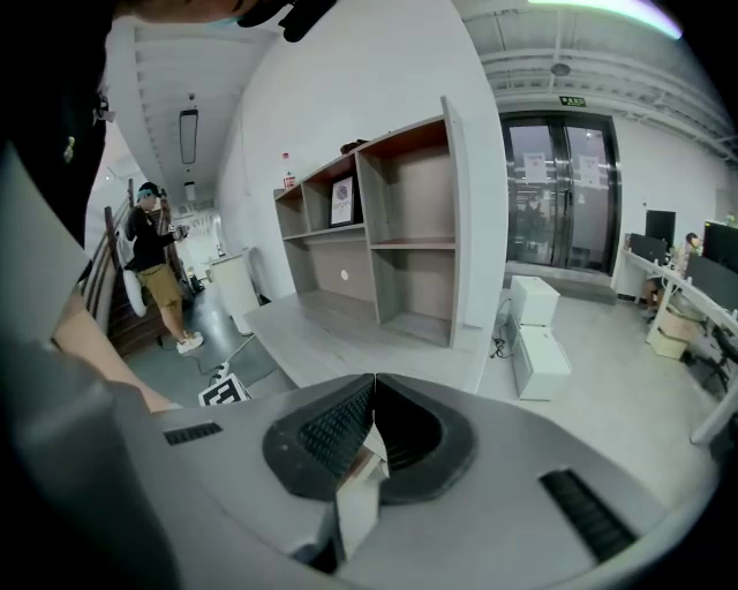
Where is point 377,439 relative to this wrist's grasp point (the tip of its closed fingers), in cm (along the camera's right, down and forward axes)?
(1.7, 20.9, 14.5)

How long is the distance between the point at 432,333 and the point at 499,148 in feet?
1.800

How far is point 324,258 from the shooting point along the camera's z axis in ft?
3.019

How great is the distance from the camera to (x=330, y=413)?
67 mm

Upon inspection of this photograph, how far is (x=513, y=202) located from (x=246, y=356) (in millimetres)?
3807

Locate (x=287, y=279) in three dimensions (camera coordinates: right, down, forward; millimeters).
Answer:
(-710, -94, 1387)

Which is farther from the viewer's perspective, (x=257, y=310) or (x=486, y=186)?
(x=257, y=310)

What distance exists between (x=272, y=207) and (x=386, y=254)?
1.125 meters

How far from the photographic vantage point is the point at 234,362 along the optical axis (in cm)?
115.8

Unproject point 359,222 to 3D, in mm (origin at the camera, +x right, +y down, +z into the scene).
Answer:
(-47, -255, 630)

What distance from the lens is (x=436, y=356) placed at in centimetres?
42.9

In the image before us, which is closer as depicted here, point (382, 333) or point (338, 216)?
point (382, 333)

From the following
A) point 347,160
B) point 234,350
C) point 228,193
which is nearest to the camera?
point 347,160

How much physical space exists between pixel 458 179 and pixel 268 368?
4.744 ft

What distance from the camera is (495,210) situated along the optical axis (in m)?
0.367

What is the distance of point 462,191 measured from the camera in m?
0.327

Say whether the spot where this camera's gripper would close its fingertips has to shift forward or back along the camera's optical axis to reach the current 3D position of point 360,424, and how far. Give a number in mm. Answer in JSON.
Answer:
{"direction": "back", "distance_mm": 19}

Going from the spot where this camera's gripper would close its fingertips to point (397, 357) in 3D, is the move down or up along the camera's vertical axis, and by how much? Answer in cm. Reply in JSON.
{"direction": "down", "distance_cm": 12.9}

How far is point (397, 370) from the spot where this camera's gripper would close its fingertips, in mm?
339

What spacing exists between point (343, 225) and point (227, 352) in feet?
5.214

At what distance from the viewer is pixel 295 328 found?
651 millimetres

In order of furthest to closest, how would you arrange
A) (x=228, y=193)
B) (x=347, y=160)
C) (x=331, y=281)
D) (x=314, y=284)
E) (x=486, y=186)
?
1. (x=228, y=193)
2. (x=314, y=284)
3. (x=331, y=281)
4. (x=347, y=160)
5. (x=486, y=186)

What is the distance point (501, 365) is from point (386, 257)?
1233mm

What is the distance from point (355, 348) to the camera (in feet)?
1.665

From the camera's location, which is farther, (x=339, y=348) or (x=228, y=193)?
(x=228, y=193)

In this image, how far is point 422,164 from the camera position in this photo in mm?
439

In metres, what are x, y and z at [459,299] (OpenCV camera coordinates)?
(0.215, 0.021, 0.400)
